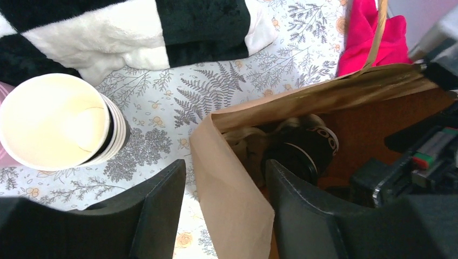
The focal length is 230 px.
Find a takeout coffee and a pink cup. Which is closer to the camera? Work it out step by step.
Takeout coffee: at (64, 126), depth ≈ 22.4 cm
Pink cup: at (5, 164), depth ≈ 25.5 cm
Compare the depths: 22.4 < 25.5
Answer: takeout coffee
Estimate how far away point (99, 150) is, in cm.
22.5
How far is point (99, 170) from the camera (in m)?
0.381
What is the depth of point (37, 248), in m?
0.038
